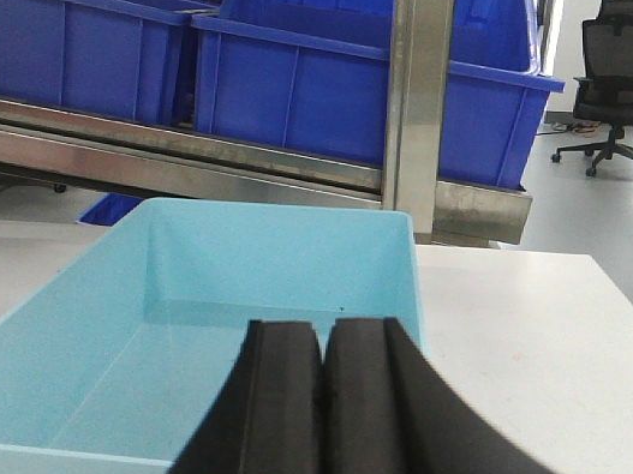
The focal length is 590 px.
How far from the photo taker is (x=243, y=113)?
74.7cm

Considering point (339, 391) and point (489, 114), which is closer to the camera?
point (339, 391)

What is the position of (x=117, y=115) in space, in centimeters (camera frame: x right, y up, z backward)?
(-25.9, 15.8, -76.8)

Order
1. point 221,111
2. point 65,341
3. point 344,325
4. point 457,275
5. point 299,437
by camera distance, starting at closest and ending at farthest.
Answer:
point 299,437, point 344,325, point 65,341, point 457,275, point 221,111

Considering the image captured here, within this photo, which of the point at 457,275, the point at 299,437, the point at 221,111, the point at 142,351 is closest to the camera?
the point at 299,437

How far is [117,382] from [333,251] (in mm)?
207

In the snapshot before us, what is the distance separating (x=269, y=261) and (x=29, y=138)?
415 millimetres

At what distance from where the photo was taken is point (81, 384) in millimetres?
430

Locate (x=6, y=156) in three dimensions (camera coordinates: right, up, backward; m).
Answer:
(-0.388, 0.101, -0.746)

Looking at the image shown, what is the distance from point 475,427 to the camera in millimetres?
80

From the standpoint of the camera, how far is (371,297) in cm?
55.5

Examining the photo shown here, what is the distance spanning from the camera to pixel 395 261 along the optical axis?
543mm

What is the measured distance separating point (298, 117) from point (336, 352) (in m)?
0.660

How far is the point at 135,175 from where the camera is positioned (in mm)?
749

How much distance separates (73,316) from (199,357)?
0.111 metres

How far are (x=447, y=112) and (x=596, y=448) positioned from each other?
39.5cm

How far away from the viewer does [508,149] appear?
710 mm

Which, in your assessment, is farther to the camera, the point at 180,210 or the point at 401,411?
the point at 180,210

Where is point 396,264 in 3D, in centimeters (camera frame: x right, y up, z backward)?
(7.2, -2.5, -53.7)

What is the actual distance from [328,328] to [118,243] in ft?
0.636

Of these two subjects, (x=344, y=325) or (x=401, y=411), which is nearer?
(x=401, y=411)

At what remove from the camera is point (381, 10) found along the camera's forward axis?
0.903 metres

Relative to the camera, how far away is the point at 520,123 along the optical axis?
2.311 feet
